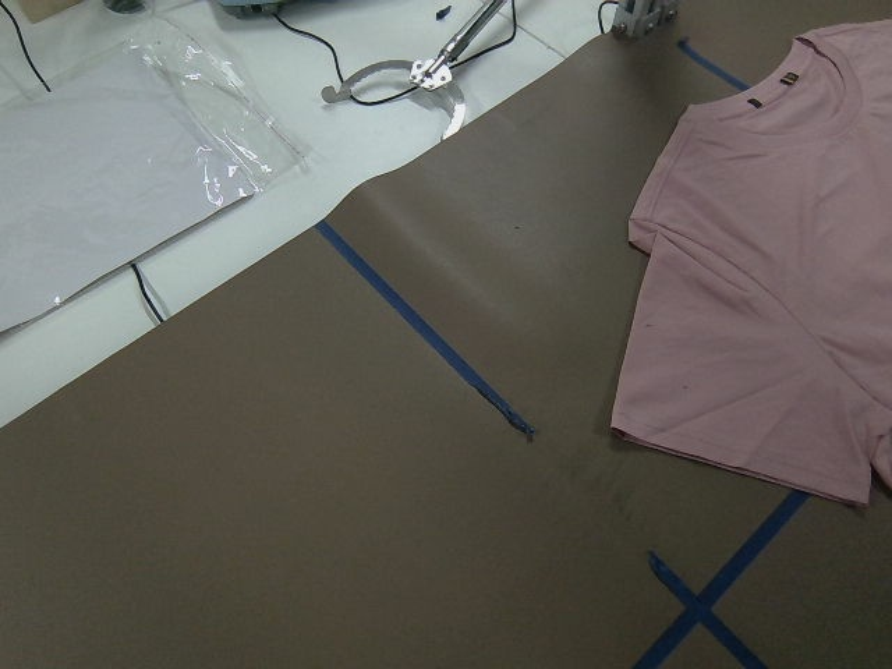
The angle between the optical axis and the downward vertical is 29 deg.
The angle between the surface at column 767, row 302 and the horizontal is 0 deg.
